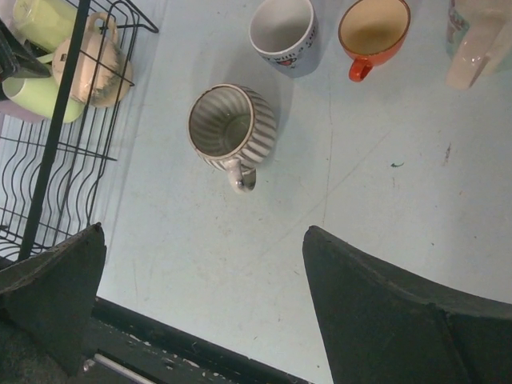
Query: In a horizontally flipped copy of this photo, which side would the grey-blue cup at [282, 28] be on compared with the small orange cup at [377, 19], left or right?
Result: right
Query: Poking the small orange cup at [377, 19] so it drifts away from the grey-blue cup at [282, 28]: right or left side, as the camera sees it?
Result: left
